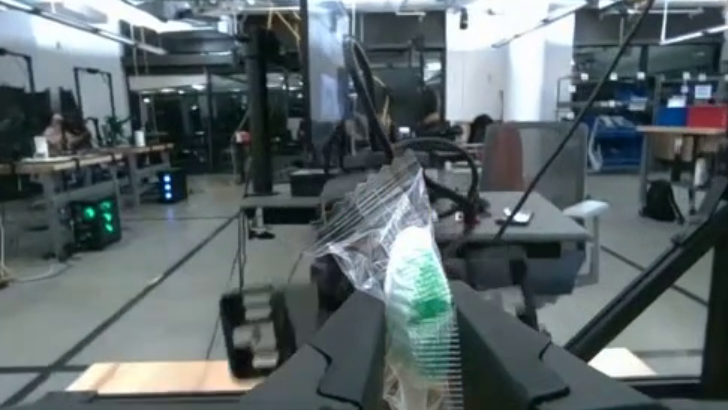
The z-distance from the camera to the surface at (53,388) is 2.2 m.
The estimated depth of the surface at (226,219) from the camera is 5.4 m.
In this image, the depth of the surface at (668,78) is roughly 5.3 m.
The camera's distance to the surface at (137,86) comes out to 5.5 m.
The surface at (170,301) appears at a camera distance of 3.2 m.
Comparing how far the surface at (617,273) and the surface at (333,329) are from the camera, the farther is the surface at (617,273).
